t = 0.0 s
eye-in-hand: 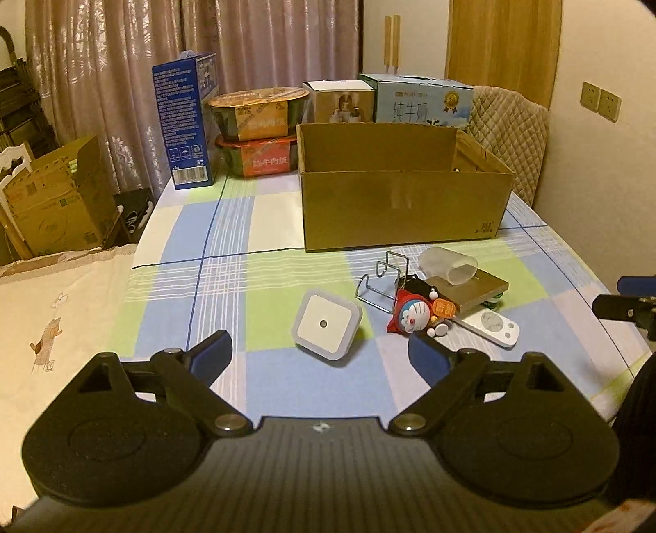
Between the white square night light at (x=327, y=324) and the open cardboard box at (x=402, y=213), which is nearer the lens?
white square night light
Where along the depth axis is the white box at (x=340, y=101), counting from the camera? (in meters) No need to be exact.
0.57
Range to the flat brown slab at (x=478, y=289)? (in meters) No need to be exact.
0.34
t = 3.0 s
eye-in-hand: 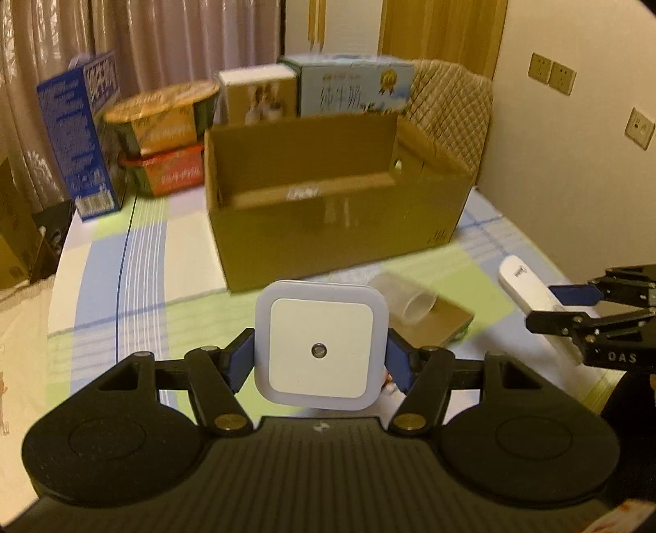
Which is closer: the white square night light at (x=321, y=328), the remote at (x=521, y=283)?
white square night light
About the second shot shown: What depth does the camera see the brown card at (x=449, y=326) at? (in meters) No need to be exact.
0.30
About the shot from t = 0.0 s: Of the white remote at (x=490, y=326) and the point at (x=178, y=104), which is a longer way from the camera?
point at (x=178, y=104)
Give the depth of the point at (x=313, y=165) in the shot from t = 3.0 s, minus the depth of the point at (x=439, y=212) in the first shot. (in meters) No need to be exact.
0.09
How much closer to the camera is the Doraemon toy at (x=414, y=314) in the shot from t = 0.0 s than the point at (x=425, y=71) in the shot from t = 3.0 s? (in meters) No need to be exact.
0.36
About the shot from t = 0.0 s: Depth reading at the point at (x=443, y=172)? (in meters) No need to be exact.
0.38
